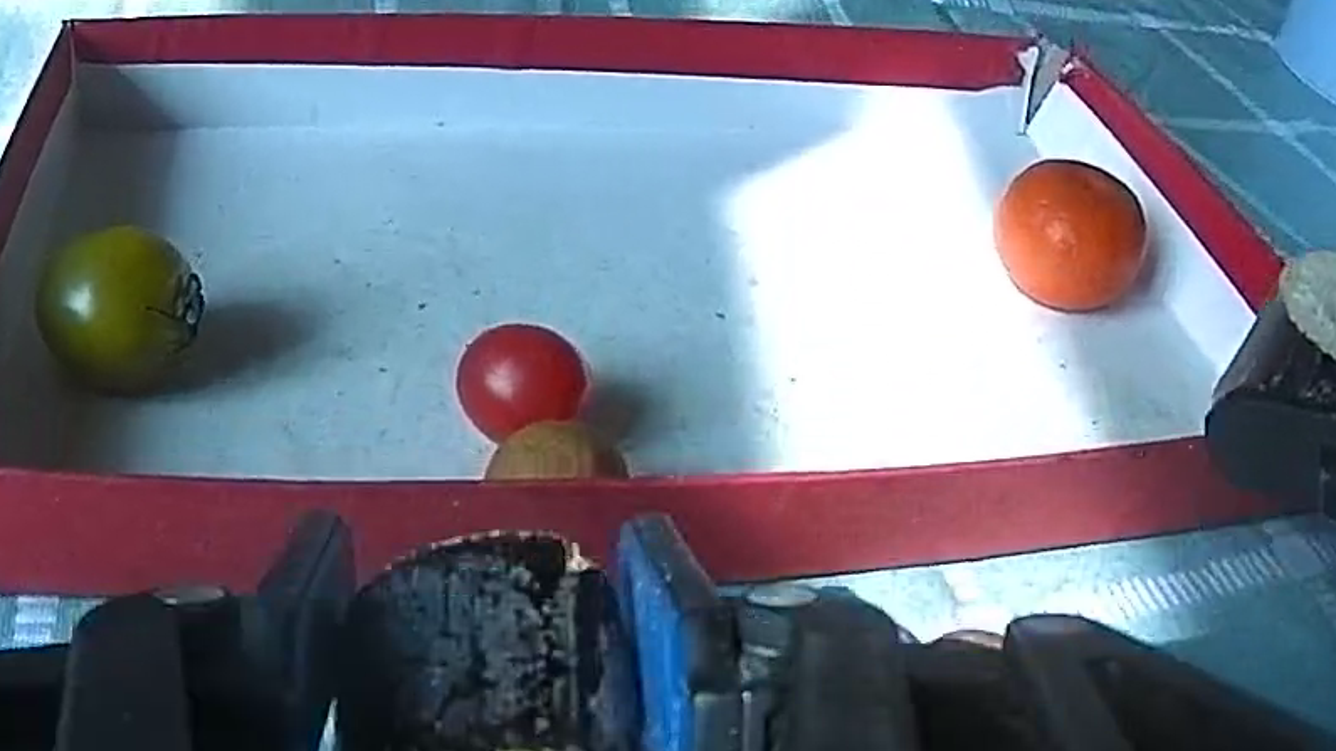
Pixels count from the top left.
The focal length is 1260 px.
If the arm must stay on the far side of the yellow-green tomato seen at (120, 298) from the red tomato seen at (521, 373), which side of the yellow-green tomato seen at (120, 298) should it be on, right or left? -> left
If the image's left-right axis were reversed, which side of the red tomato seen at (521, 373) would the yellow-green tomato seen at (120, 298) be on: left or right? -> right
